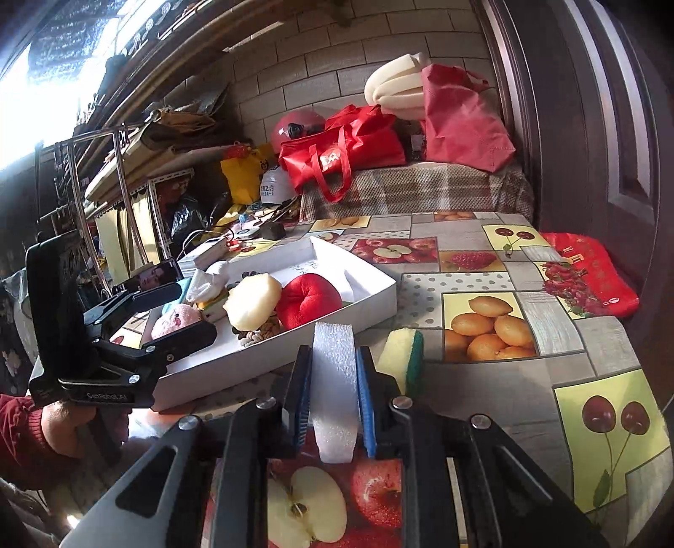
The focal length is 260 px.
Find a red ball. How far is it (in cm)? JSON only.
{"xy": [310, 297], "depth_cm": 26.3}
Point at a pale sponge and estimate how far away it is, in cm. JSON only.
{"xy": [401, 360], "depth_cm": 17.8}
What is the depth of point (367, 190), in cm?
75.4
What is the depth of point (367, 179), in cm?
73.7
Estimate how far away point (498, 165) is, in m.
0.516
